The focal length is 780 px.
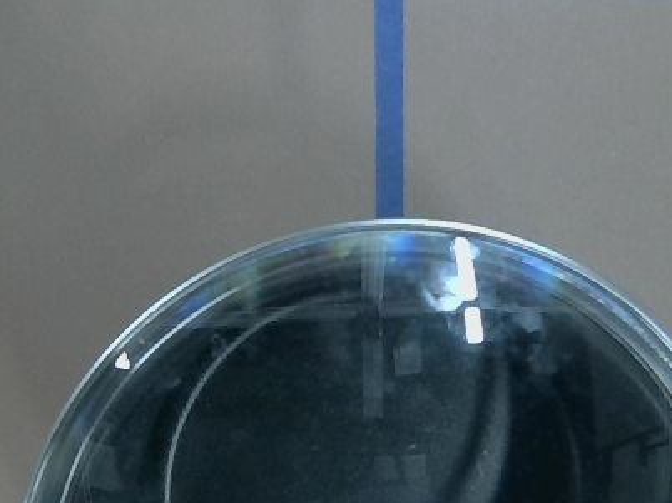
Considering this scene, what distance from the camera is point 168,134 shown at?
0.279m

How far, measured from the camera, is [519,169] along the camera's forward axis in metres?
0.282

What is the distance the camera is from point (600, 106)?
0.283m

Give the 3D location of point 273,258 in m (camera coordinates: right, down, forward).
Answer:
(-0.018, 0.002, 0.224)

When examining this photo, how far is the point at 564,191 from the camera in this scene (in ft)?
0.928

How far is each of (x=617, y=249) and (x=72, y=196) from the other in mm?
197

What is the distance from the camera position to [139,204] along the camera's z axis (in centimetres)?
27.9

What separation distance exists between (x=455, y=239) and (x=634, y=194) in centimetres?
9.7

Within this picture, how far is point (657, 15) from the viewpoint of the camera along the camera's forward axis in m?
0.283

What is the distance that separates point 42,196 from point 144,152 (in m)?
0.039

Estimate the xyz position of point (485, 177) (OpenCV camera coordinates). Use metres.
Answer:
(0.054, -0.027, 0.282)

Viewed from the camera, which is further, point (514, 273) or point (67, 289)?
point (67, 289)

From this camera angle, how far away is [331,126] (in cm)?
28.0

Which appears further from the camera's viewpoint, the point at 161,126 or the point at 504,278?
the point at 161,126

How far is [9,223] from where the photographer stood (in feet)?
0.910

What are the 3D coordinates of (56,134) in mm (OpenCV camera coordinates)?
(-98, -41, 278)

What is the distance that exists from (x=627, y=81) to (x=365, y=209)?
0.349 ft

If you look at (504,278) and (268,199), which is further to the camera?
(268,199)

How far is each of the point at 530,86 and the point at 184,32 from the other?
0.408 feet

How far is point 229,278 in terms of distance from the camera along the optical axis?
22.2 centimetres

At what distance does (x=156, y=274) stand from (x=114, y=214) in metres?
0.026
